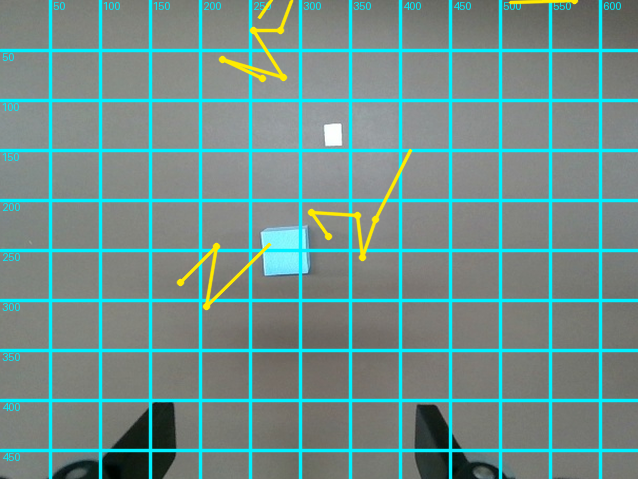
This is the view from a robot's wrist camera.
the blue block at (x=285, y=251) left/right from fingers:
left 4.0 centimetres
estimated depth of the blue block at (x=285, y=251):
54.5 centimetres
